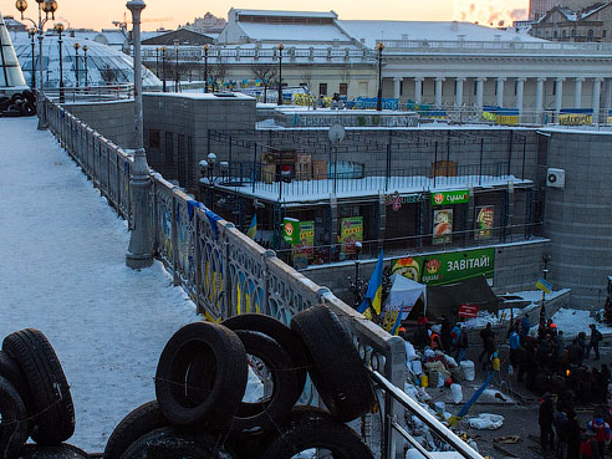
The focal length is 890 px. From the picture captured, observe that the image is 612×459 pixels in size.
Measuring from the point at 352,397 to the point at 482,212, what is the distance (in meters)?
31.7

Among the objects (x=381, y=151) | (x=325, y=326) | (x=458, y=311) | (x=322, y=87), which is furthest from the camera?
(x=322, y=87)

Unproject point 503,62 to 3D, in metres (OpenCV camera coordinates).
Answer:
(17.50, -14.85, 80.55)

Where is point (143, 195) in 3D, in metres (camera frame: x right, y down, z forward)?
(-2.24, -0.46, 12.19)

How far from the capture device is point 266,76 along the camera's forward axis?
231 feet

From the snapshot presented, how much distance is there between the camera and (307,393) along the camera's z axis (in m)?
6.38

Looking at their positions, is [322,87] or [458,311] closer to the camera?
[458,311]

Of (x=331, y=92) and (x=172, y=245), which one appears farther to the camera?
(x=331, y=92)

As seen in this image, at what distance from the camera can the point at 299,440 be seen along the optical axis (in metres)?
4.94

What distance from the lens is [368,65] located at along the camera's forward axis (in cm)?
7597

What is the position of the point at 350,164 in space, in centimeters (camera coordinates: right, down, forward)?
(172, -256, 3539)

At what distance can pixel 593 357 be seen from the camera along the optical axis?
28.5 metres

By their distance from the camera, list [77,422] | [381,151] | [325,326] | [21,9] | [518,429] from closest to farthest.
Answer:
[325,326]
[77,422]
[518,429]
[381,151]
[21,9]

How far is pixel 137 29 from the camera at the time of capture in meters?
15.1

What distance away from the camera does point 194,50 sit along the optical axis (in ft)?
241

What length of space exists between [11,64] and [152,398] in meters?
33.0

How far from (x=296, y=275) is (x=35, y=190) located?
12.7 meters

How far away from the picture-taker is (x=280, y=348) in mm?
5260

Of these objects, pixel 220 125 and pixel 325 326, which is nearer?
pixel 325 326

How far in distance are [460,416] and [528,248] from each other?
17.1 meters

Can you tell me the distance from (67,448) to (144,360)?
3.10 m

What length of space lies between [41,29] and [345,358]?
4179 centimetres

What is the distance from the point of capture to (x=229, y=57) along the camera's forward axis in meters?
72.0
